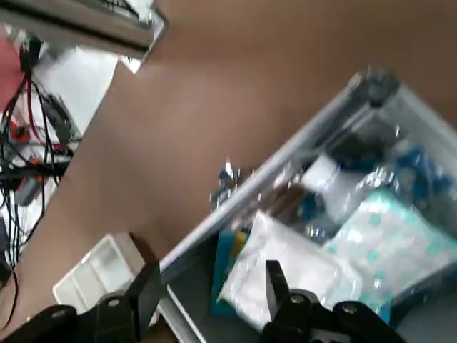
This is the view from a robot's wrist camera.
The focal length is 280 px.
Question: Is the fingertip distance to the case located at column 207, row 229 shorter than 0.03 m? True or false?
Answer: False.

